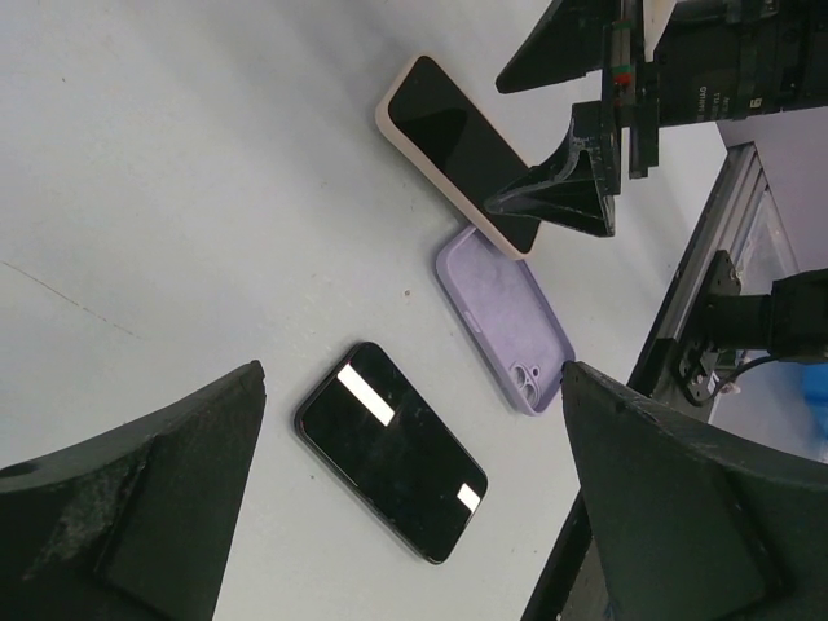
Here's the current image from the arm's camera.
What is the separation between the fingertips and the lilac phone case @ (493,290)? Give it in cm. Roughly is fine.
24

